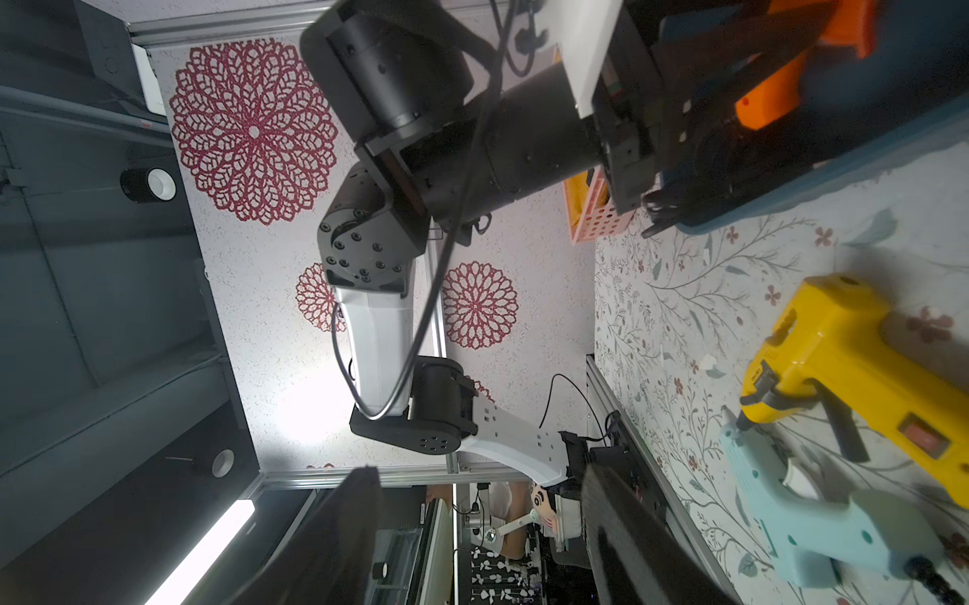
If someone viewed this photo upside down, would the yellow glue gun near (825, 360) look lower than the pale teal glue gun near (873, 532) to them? yes
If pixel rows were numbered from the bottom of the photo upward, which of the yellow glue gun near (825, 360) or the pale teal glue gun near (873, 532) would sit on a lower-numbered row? the pale teal glue gun
